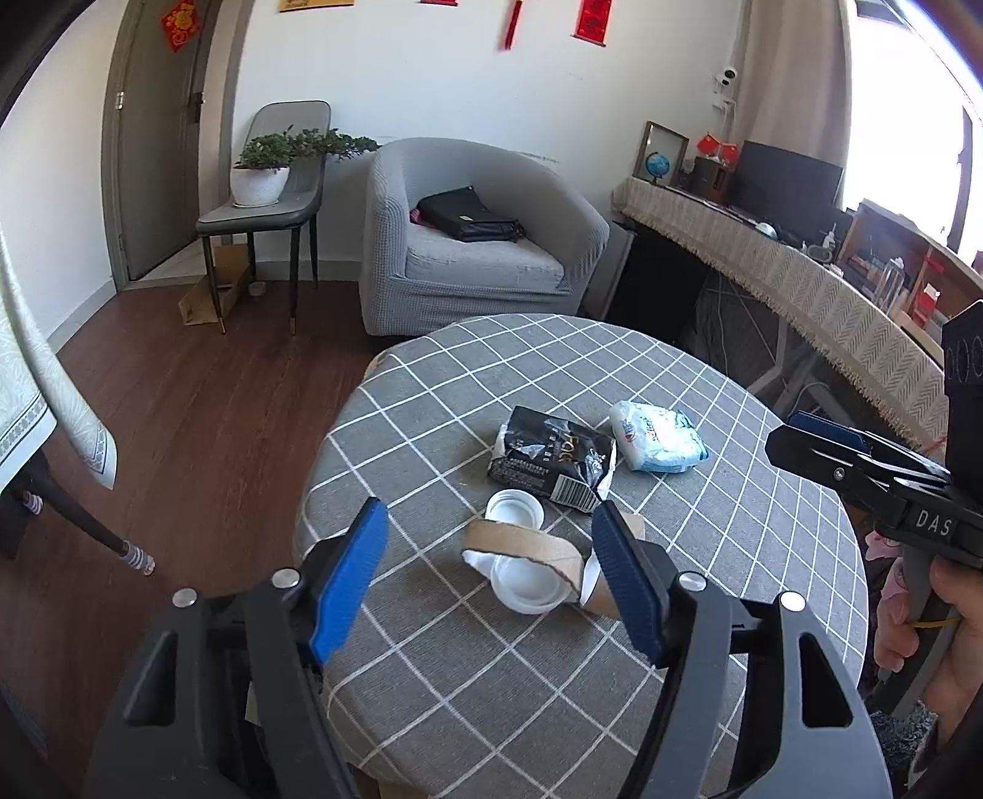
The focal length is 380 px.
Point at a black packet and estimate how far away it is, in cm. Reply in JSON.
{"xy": [558, 459], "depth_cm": 22.2}
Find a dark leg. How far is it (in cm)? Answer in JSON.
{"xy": [295, 234], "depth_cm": 98.8}
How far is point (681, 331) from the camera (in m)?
1.645
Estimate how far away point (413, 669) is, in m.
0.132
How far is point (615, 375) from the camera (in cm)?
34.4
